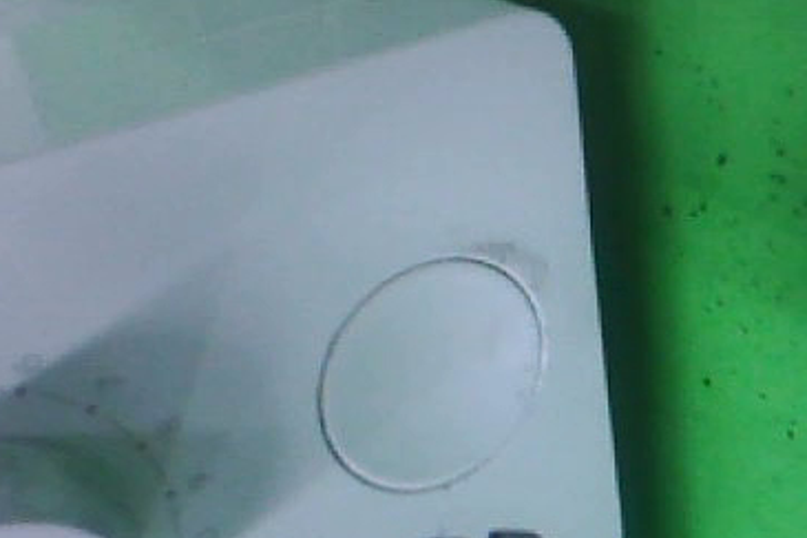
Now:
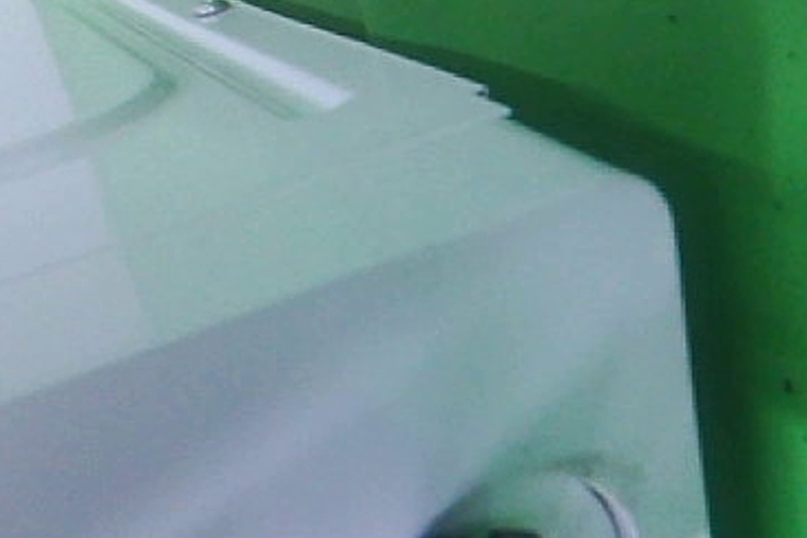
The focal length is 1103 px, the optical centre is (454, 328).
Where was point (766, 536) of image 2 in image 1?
[644, 339]
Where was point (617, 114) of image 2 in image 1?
out of view
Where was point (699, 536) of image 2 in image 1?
[590, 325]
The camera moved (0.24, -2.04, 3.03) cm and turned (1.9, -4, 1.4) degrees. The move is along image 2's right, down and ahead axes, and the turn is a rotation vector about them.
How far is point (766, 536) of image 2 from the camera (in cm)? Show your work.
Same point in image 1: (644, 339)
Lens distortion: small
With the camera's turn undone = (644, 339) rotated by (-1.9, 4, -1.4) degrees = (725, 370)
Shift in y = 370 - 536 = -166 px
Pixels from centre = 370 - 328 = 42 px
Depth = (focal length × move down - pixels from centre × move ahead) / shift = (1103 × (-2.04) - 42 × 3.03) / (-166) = (-2250.12 - 127.26) / (-166) = -2377.38 / (-166) = 14.3 cm
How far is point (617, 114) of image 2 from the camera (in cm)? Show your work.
Same point in image 1: out of view, so can't triangulate
Estimated depth ≈ 14.4 cm
